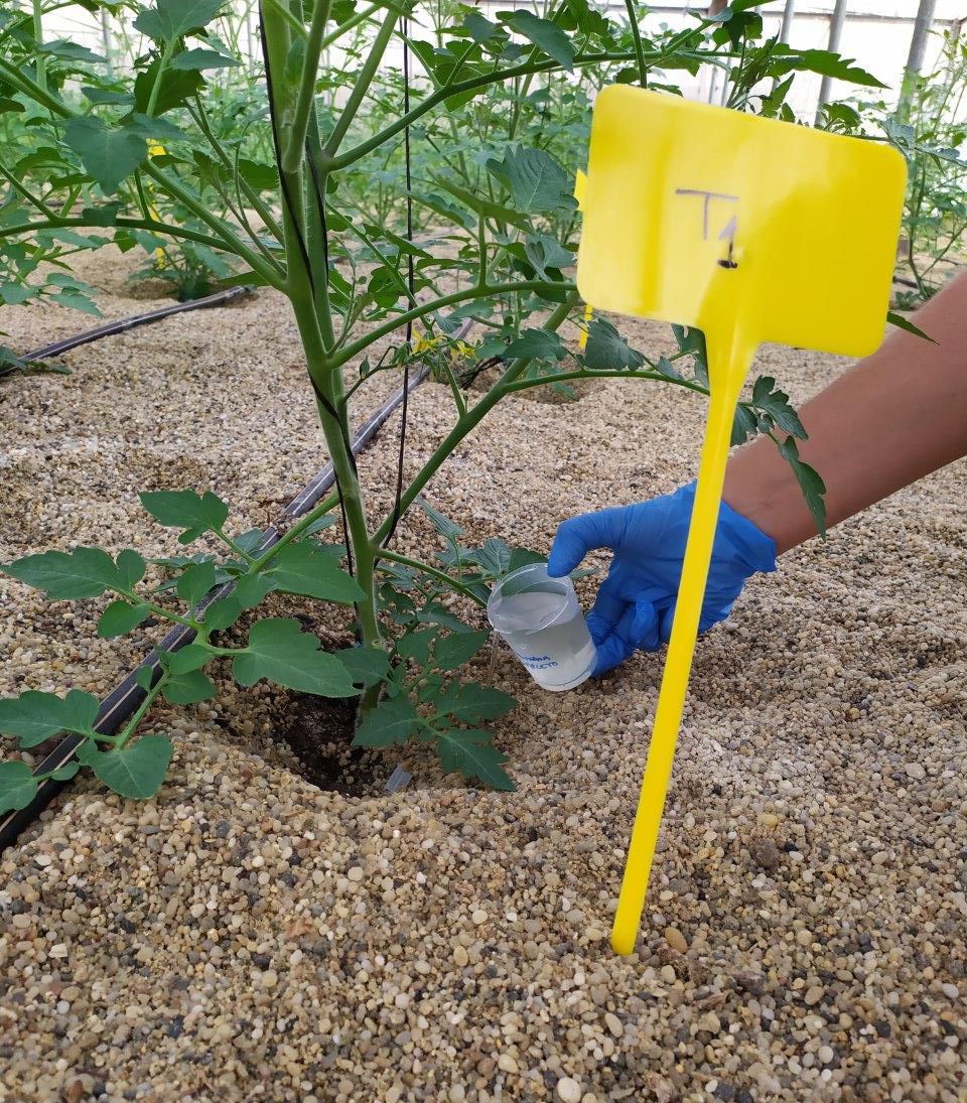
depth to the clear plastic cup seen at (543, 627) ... 69.6 centimetres.
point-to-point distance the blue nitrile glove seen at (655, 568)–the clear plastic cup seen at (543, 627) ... 10.4 centimetres.
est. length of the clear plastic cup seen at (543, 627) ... 7.3 centimetres.
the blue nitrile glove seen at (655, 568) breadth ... 8.3 centimetres.
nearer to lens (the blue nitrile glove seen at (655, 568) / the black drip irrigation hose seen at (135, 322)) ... The blue nitrile glove.
